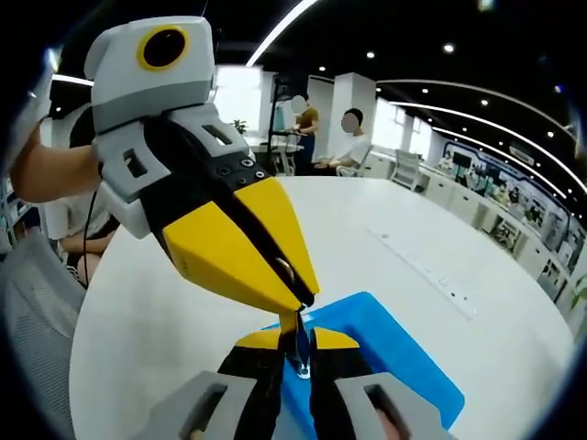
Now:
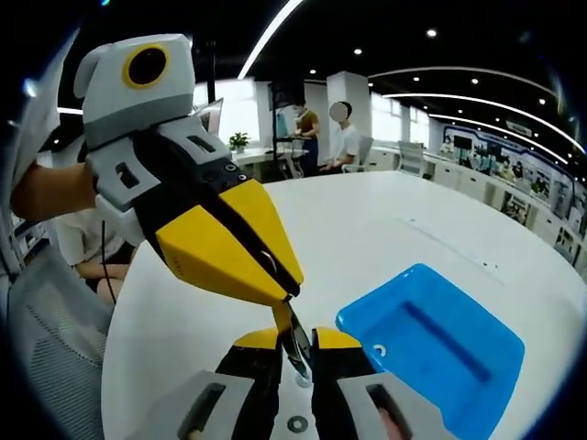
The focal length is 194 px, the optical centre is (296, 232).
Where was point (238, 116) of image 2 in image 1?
[240, 104]
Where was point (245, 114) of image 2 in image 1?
[247, 102]
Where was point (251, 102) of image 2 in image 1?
[256, 91]
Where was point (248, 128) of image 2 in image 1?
[247, 117]
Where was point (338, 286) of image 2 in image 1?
hidden
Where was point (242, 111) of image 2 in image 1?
[245, 99]
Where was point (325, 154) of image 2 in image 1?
[321, 152]
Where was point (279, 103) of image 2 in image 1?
[280, 95]
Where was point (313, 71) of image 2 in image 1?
[322, 69]
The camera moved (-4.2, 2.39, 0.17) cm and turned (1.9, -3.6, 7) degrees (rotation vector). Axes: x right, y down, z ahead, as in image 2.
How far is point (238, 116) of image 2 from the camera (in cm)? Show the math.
In image 1: (240, 104)
Lens distortion: too large to triangulate
Estimated depth: about 358.9 cm
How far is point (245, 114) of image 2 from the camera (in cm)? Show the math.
In image 1: (247, 102)
Lens distortion: too large to triangulate
Estimated depth: about 361.6 cm
